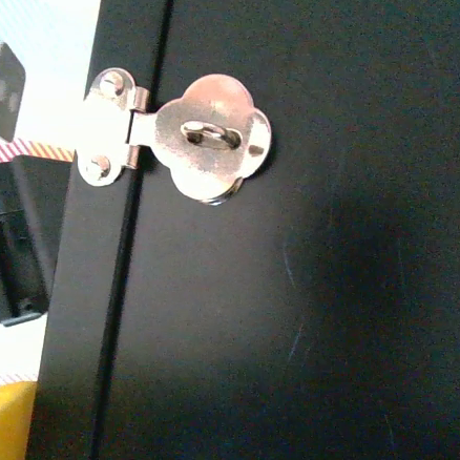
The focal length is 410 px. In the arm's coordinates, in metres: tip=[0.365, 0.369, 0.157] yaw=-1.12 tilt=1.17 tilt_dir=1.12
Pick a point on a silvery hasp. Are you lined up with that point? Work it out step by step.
Silvery hasp: at (208, 137)
Where the gripper would land, going straight down: (235, 398)
Gap right in the picture ≈ 0.021 m (measured in the arm's xy plane; from this camera angle, the point appears left of the landing spot)
Gap up in the picture ≈ 0.050 m
Picture right, in the arm's axes = (cos(yaw), sin(yaw)) = (cos(-1.12), sin(-1.12)) = (0.436, -0.900)
Picture up, in the arm's axes = (-sin(yaw), cos(yaw)) = (0.900, 0.436)
Move = gap right × picture right + gap up × picture up = 0.021 × (0.436, -0.900) + 0.050 × (0.900, 0.436) = (0.054, 0.003) m
Goal = tip + move = (0.365, 0.369) + (0.054, 0.003) = (0.419, 0.372) m
Distance to move = √(0.054² + 0.003²) = 0.054 m
Lined up (within 0.02 m)? 0.054 ≥ 0.02, so no
